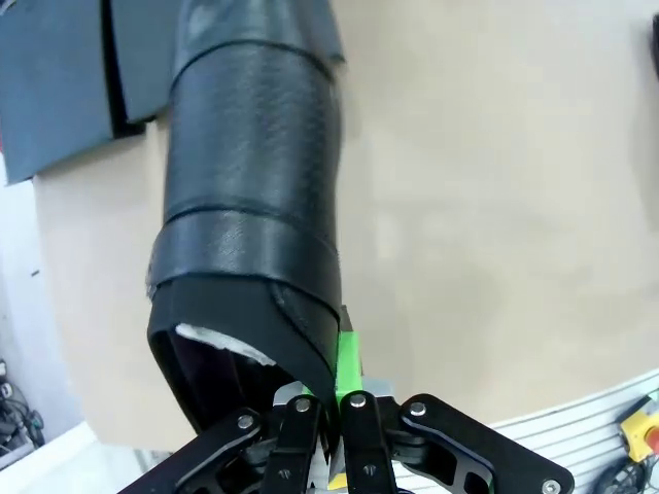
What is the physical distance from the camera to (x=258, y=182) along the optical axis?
11.1cm

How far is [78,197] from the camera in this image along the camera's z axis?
40.4 cm

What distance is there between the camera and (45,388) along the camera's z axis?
158.2 centimetres

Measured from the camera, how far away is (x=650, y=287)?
0.305 m

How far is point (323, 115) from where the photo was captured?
0.127 m

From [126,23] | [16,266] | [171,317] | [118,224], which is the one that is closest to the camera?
[171,317]

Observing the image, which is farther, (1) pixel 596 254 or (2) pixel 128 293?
(2) pixel 128 293

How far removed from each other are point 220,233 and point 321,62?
76 millimetres

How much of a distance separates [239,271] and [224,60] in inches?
3.00

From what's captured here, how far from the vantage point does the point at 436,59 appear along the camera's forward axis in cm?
33.0

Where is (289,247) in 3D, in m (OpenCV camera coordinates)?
(-0.012, -0.002, 0.111)

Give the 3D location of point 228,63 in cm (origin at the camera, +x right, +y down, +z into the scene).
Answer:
(-3.7, -6.7, 11.7)

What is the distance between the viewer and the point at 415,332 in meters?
0.350

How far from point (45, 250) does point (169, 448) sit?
0.321 metres

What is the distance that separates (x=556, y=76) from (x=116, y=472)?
6.205 feet

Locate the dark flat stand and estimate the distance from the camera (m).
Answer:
[63,83], 0.307 m

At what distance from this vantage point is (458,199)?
1.103 feet

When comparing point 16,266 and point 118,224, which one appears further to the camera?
point 16,266
